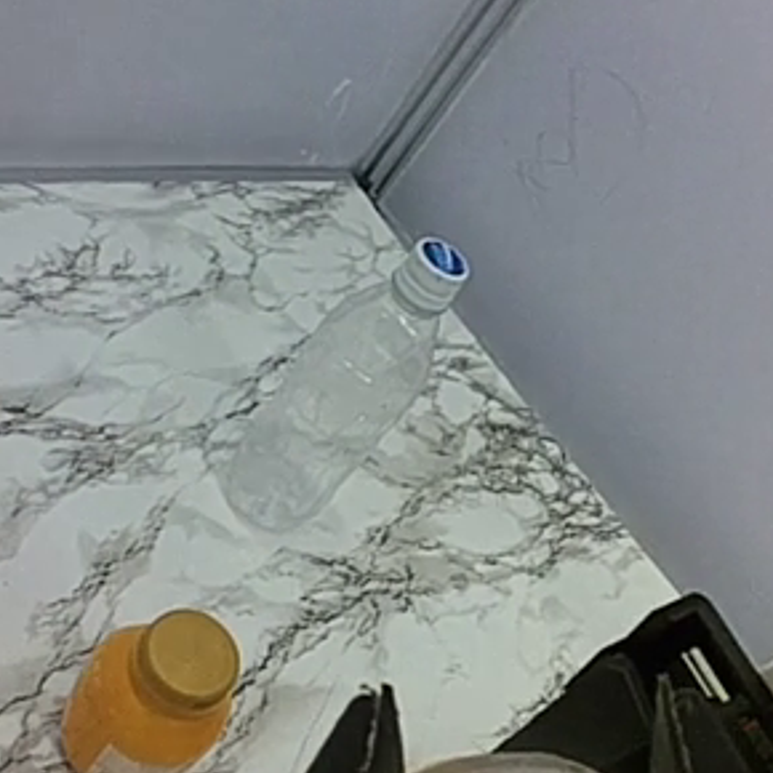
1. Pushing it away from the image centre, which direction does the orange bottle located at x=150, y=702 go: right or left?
Left
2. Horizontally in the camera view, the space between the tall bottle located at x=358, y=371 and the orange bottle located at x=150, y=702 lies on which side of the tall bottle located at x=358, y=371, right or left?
Left
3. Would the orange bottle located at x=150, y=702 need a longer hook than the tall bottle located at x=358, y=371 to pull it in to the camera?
No
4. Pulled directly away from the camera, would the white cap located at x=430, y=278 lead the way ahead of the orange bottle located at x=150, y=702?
Yes
